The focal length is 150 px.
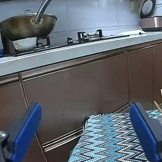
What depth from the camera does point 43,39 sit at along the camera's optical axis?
835mm

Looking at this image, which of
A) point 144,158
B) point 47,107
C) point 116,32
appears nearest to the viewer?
point 144,158

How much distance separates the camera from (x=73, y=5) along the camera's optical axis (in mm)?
1142

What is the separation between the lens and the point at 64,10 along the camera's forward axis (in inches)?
43.76

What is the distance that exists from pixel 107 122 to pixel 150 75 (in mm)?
546

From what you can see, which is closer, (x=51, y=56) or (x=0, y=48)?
(x=51, y=56)

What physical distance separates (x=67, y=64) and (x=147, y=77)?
62.5 cm

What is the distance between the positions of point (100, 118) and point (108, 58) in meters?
0.288

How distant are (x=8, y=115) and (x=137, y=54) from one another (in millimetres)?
751

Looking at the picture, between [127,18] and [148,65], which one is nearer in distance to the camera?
[148,65]

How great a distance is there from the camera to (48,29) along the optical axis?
0.731m

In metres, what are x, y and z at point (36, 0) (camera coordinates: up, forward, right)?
(0.601, 0.968, -0.341)

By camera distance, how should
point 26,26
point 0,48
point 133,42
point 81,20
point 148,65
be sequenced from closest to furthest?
point 26,26
point 0,48
point 133,42
point 148,65
point 81,20

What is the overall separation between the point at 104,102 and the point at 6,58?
0.507m

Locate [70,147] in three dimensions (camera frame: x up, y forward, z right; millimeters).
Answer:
(-325, 668, -53)

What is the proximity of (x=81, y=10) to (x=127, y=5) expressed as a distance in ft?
2.168

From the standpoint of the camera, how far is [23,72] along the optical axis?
1.628ft

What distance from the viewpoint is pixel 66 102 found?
0.621 m

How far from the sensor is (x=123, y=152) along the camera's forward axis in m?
0.448

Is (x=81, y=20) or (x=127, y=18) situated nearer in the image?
(x=81, y=20)

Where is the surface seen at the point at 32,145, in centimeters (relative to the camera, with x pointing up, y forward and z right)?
(-27.8, 56.5, -20.6)

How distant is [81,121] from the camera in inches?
27.11

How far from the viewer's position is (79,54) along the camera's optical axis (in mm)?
603
